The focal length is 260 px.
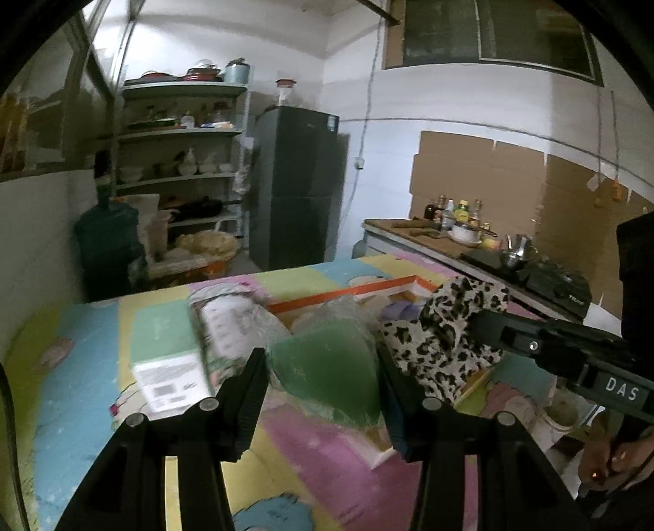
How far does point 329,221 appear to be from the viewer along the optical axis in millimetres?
2472

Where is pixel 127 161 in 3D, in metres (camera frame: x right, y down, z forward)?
(-1.490, -0.830, 1.430)

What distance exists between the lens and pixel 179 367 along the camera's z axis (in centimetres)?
17.8

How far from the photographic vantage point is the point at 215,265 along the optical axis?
0.99 m

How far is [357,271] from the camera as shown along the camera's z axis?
21.85 inches

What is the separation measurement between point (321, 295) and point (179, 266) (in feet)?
2.53

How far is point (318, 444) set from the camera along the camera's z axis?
181mm

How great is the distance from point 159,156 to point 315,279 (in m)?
1.90

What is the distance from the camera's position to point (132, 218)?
2.451 ft

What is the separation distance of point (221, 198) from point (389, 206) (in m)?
1.39

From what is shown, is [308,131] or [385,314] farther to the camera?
[308,131]

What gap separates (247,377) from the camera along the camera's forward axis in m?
0.09

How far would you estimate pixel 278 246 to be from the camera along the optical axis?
6.904ft

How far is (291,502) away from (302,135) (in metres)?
2.07

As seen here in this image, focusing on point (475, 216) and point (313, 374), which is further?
point (475, 216)

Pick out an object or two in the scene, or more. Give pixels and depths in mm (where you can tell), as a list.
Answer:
- green-topped box (163, 342): 183 mm
- floral tissue pack (235, 325): 234 mm
- blue water jug (106, 249)
- pastel cartoon mat (324, 465): 163 mm
- dark fridge (299, 189): 2028 mm
- leopard-print cloth (448, 334): 132 mm

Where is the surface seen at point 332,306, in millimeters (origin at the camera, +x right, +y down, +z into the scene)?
(2, 19, 118)

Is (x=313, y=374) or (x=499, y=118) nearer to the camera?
(x=313, y=374)
